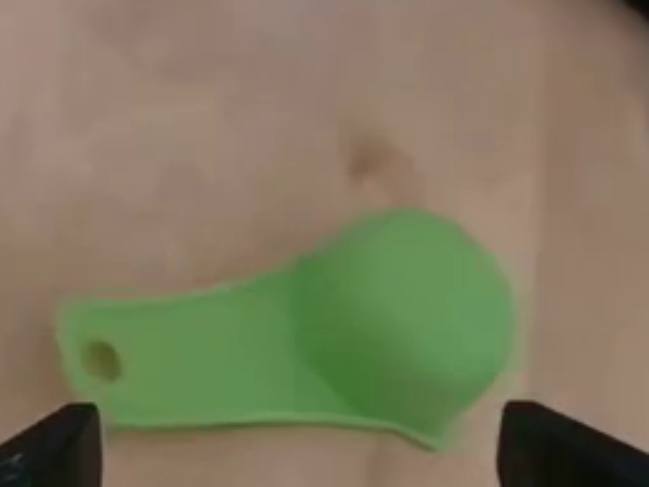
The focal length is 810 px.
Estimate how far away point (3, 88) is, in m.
0.20
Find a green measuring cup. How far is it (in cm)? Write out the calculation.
Pixel: (360, 338)
Edges: (64, 304), (510, 334)
Apparent size = √((510 − 64)² + (334 − 304)²) = 447 px
Physical size ≈ 11.0 cm
Depth = focal length × physical size / apparent size = 810 × 11.0 / 447 = 19.9 cm
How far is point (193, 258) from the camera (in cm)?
20.8
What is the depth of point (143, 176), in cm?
21.3
